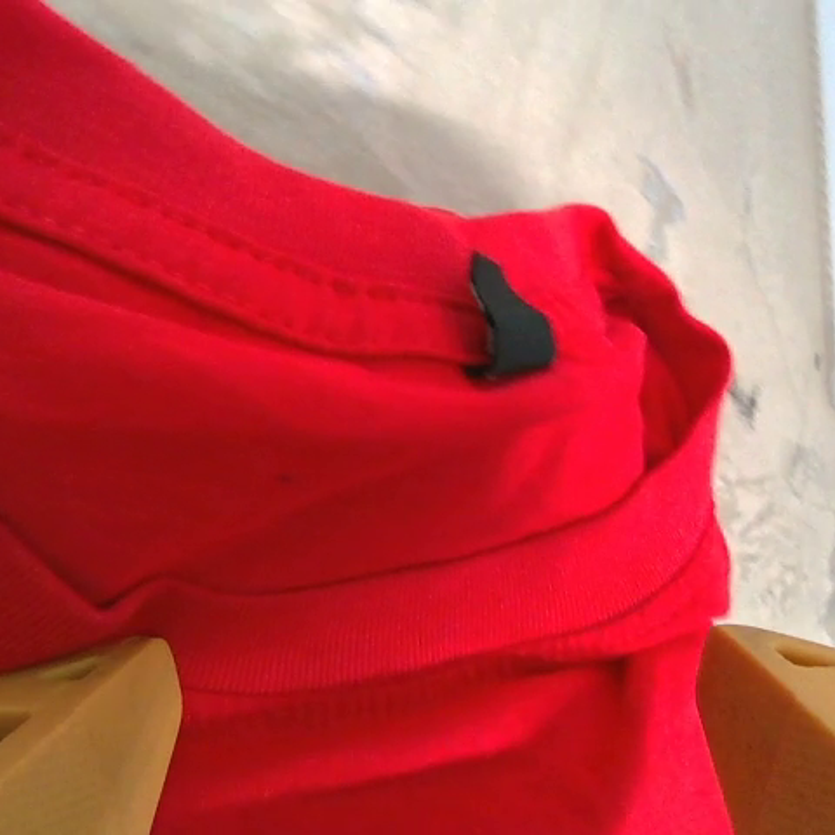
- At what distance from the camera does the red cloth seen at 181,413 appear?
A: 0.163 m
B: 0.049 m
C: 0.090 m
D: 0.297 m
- C: 0.090 m
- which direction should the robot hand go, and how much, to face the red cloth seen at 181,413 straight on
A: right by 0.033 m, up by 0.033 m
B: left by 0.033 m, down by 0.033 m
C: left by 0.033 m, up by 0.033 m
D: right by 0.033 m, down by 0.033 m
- C: left by 0.033 m, up by 0.033 m
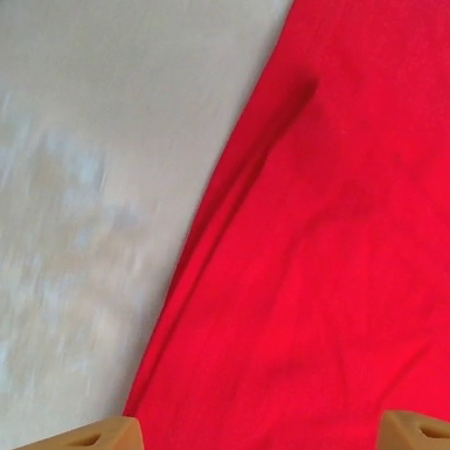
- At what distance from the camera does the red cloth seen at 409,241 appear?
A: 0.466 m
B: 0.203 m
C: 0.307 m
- B: 0.203 m
